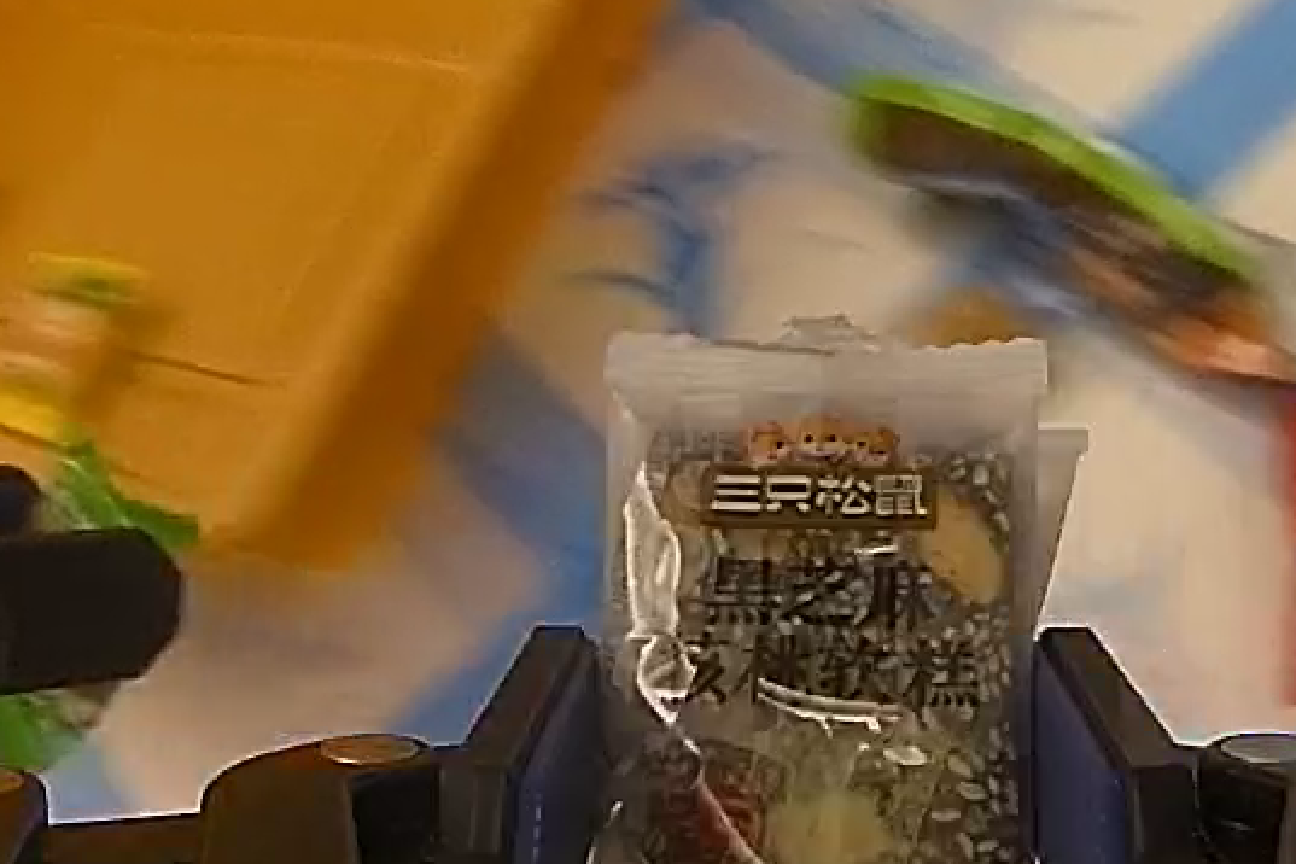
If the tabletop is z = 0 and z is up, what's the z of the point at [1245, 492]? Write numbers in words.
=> Zero inches
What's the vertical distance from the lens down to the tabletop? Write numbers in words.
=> Ten inches
